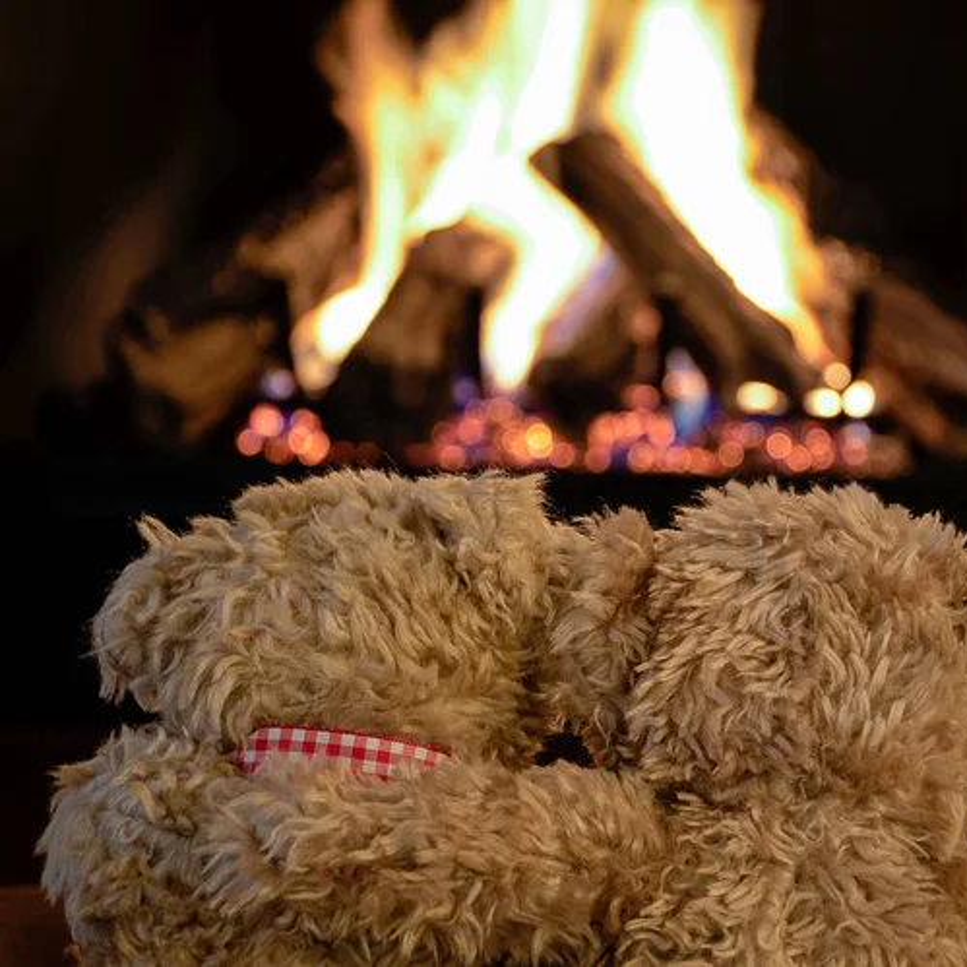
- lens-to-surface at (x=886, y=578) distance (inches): 19.8
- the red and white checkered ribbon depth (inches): 19.9
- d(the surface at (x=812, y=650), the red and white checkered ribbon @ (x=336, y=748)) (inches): 4.7
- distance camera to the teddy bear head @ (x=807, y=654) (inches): 19.6
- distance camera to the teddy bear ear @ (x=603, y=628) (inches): 20.0
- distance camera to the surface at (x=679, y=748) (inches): 19.8
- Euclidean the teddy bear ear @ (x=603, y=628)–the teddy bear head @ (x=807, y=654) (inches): 2.0
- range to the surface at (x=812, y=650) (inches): 19.6
